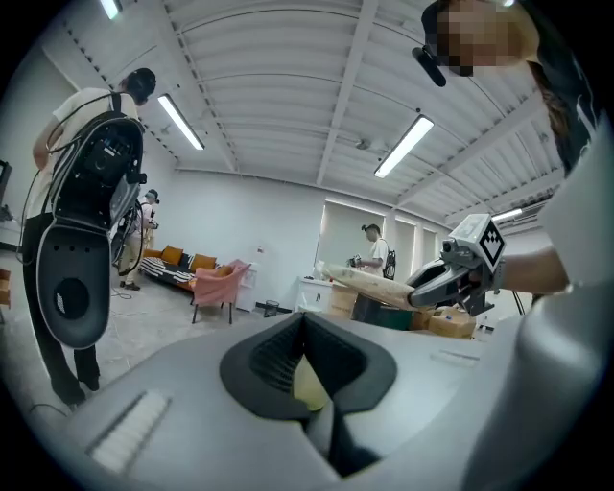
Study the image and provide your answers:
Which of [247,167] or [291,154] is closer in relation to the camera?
[291,154]

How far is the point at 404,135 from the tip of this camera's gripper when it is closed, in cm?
209.1

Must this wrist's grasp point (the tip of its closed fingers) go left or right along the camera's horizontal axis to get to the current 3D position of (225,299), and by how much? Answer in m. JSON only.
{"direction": "left", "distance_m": 1.037}

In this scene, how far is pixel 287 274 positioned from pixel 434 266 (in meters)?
2.745

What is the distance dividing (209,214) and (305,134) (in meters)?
2.549

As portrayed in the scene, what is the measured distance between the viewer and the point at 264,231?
2.933 meters

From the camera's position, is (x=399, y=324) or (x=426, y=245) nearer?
(x=399, y=324)

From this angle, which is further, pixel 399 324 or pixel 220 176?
pixel 220 176

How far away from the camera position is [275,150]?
238.8cm

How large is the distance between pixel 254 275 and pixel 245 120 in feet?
8.325

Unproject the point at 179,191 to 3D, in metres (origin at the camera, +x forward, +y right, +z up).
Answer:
(2.909, -3.116, 1.288)

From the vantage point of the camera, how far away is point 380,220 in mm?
3341

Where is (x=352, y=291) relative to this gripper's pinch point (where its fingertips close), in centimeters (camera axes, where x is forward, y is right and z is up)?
(12.7, 7.8, -3.2)

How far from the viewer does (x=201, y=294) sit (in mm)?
1541

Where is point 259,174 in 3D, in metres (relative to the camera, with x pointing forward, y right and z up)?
(2.943, -0.952, 1.497)

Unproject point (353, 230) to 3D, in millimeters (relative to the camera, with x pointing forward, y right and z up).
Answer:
(3208, 1158, 262)

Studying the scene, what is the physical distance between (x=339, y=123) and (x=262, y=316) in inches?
120.71

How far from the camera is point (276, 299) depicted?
2.713m

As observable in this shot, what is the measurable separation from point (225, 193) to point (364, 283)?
355.4cm

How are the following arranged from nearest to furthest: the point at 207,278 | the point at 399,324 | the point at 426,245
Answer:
1. the point at 207,278
2. the point at 399,324
3. the point at 426,245

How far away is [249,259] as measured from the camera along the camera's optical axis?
251.4 cm

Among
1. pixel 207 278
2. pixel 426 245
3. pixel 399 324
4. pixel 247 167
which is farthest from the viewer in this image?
pixel 426 245

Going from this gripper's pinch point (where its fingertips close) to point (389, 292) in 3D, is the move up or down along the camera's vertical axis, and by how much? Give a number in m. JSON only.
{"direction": "down", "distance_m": 0.022}

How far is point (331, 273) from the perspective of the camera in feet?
0.708

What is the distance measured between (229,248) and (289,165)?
83.82 inches

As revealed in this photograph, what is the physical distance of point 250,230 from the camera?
291.0 cm

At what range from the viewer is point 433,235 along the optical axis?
11.101 feet
